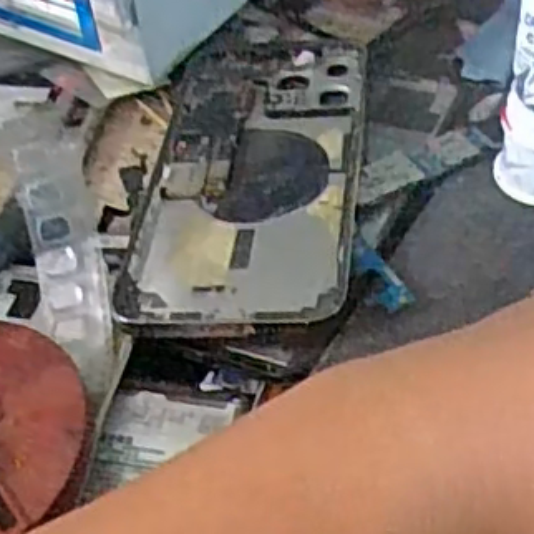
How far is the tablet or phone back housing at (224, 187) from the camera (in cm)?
35.1
